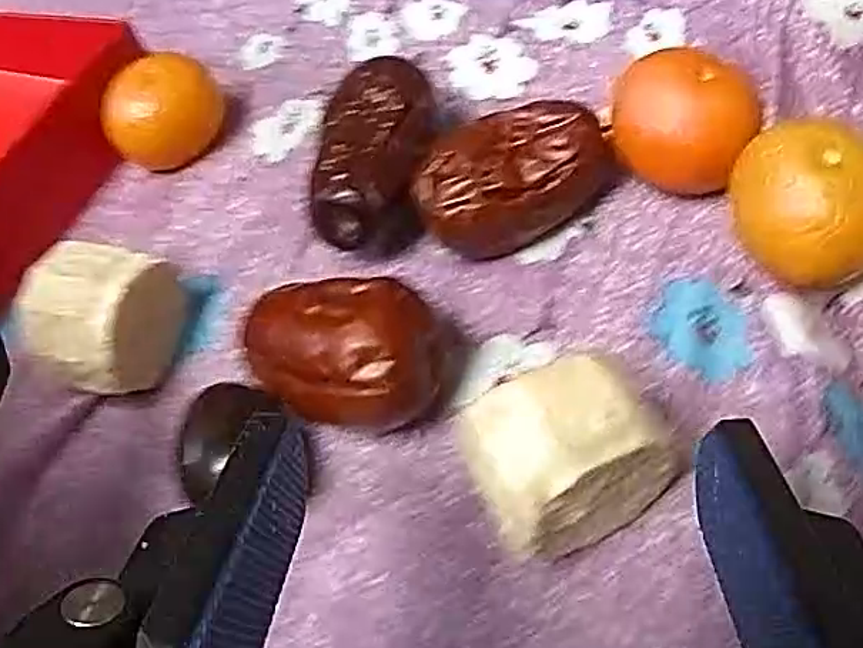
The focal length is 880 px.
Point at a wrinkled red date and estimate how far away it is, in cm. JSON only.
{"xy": [347, 353], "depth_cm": 15.9}
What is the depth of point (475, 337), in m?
0.181
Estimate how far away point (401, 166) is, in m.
0.194
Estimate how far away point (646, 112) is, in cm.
18.0
